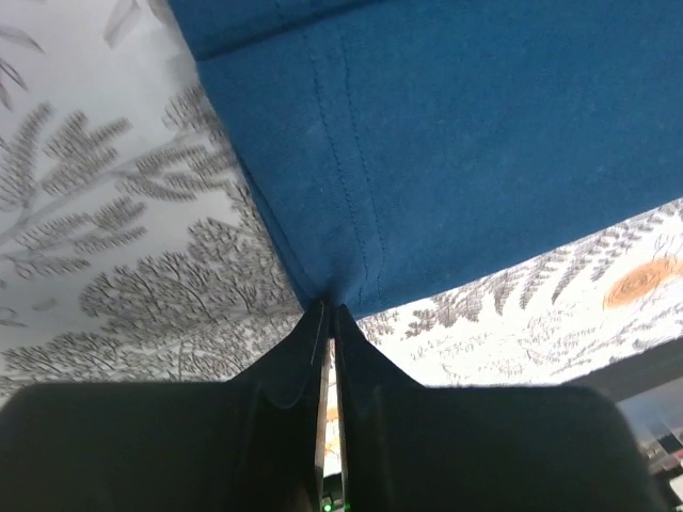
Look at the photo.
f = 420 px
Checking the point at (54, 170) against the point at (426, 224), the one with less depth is the point at (54, 170).
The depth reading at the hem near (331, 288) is 14.3 cm.
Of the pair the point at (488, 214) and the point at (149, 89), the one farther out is the point at (488, 214).
